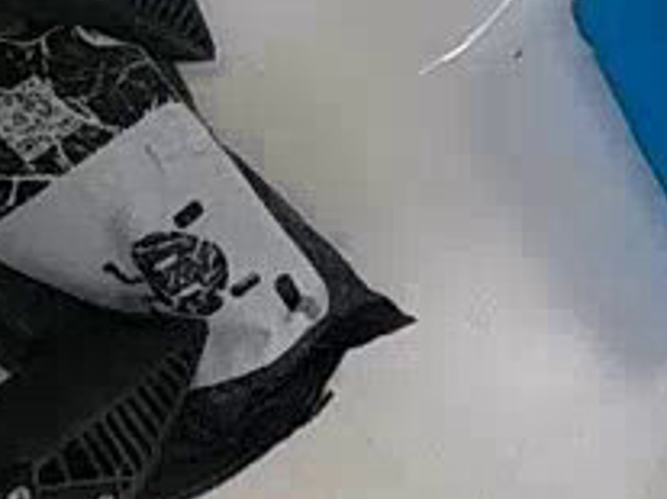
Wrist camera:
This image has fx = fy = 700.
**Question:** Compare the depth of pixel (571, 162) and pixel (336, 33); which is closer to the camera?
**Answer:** Pixel (336, 33)

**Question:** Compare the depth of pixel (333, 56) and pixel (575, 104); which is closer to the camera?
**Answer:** Pixel (333, 56)

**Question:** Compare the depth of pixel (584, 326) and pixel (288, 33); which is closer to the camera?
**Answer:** Pixel (288, 33)

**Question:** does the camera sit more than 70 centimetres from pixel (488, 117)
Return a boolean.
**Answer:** False

